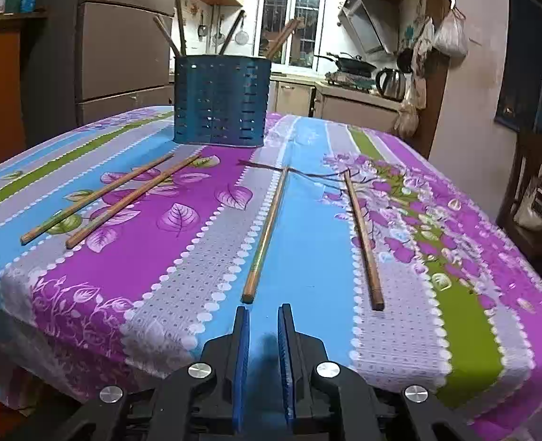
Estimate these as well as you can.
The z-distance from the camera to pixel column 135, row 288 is 0.153 metres.
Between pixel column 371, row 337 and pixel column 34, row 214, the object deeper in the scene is pixel column 34, row 214.
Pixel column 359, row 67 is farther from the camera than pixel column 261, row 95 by 1.516 metres.
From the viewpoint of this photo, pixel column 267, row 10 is 2.871 metres away.
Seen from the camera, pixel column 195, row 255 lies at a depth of 0.189 metres.
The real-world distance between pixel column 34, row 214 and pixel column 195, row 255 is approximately 0.179 metres.
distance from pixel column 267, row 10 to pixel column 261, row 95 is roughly 3.414 metres
